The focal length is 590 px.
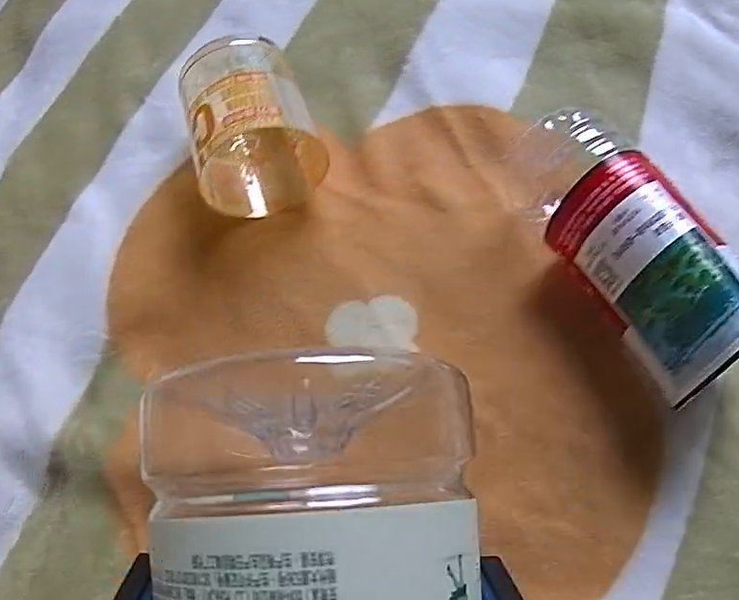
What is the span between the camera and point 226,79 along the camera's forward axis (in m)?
0.253

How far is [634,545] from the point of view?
0.679 feet

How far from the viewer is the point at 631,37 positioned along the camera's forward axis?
12.58 inches

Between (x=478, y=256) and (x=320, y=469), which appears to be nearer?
(x=320, y=469)

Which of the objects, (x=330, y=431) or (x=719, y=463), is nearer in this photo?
(x=330, y=431)

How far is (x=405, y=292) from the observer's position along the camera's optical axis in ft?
0.866

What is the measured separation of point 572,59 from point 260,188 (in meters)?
0.201

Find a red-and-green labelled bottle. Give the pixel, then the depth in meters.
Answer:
(648, 246), 0.200 meters

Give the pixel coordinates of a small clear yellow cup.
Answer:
(247, 138)

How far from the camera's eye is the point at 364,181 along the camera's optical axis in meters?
0.291

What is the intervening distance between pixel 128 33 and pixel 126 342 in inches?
9.11

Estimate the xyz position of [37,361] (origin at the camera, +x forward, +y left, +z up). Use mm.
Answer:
(259, 166, -25)

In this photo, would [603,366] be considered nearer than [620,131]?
Yes

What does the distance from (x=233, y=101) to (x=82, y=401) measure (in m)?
0.155

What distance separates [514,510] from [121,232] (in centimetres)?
23.4

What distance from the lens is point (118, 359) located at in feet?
0.847

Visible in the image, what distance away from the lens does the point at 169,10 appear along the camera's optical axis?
355 millimetres

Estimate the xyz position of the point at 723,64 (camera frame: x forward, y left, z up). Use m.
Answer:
(0.302, -0.224, 0.162)

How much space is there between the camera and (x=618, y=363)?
0.238m
